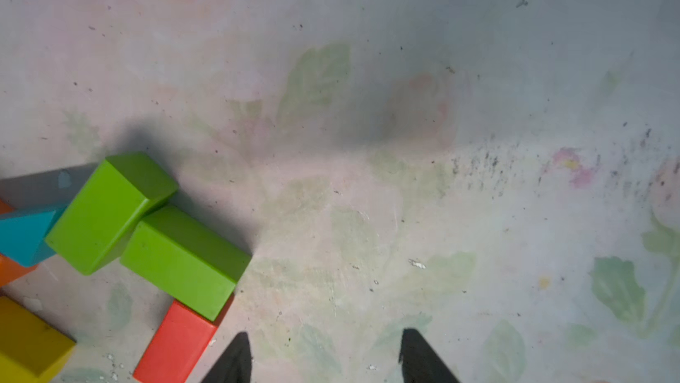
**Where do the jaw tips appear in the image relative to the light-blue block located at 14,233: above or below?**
below

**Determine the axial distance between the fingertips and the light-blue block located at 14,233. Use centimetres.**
6.0

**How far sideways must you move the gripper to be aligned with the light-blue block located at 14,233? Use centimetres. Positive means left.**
+16.8

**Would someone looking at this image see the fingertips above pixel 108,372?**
yes

